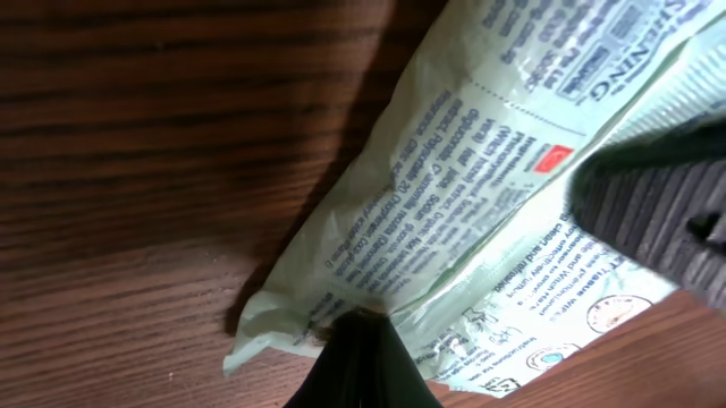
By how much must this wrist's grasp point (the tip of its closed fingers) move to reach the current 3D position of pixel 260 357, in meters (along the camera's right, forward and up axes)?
(-0.029, 0.010, -0.010)

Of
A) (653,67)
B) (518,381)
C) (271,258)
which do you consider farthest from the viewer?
(518,381)

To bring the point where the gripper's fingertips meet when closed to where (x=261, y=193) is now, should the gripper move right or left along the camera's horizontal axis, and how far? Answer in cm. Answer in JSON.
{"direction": "left", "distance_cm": 2.0}

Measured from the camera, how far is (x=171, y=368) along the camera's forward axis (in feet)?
0.32

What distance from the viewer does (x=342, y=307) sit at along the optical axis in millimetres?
88

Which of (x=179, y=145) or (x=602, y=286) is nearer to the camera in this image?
(x=179, y=145)

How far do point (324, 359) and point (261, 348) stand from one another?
0.03 m

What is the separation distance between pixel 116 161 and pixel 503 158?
7.0cm

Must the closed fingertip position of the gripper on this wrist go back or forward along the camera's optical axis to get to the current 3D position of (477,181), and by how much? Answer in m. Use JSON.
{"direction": "back", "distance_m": 0.025}

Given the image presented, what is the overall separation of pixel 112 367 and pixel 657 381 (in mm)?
266

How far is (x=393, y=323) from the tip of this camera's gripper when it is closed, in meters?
0.01

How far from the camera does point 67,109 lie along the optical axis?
59 mm

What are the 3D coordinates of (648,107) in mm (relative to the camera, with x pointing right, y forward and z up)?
(53, 68, 18)

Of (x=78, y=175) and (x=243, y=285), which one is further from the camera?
(x=243, y=285)

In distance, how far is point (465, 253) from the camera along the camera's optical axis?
82 mm

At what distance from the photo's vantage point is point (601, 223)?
71 millimetres

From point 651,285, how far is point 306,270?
89mm

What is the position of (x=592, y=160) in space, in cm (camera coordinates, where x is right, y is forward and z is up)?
(4.6, 7.3, 0.9)

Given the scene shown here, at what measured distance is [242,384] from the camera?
4.30 inches

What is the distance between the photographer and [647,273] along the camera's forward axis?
92 mm

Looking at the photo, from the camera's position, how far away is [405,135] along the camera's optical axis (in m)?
0.07

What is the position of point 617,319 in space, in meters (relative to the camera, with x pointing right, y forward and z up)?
(0.072, 0.104, -0.032)

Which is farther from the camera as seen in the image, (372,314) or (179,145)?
(372,314)

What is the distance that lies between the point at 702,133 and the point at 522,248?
4.0cm

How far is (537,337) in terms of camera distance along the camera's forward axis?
10.3 cm

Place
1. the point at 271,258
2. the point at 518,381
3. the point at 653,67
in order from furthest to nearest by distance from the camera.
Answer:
the point at 518,381, the point at 271,258, the point at 653,67

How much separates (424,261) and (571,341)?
0.06 meters
